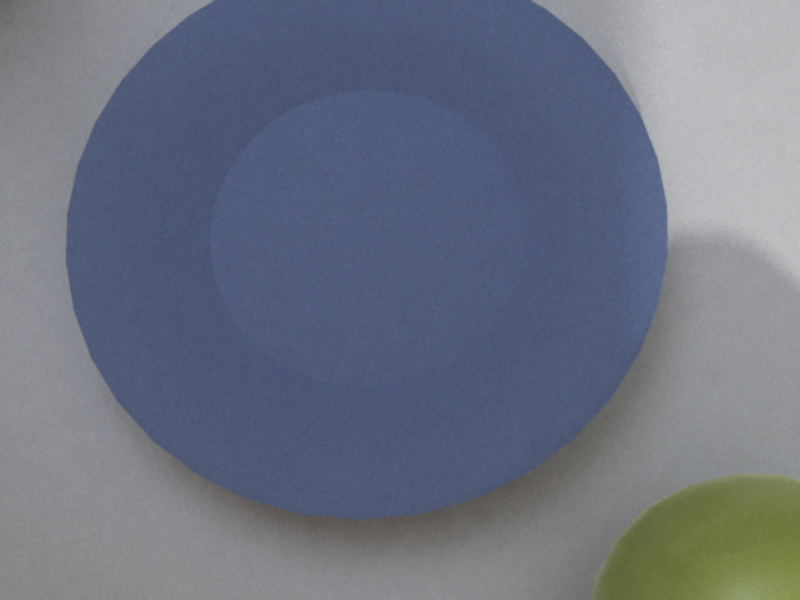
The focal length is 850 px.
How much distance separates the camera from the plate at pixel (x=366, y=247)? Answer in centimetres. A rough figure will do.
about 24 centimeters
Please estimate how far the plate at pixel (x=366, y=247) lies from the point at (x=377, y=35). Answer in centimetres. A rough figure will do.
about 7 centimeters
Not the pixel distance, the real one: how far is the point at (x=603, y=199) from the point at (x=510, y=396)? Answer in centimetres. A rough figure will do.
about 6 centimeters
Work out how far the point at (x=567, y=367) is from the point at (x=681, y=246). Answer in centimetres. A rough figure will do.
about 6 centimeters
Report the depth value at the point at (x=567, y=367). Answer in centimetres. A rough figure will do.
about 22 centimeters
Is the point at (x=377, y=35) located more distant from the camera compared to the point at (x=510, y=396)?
yes
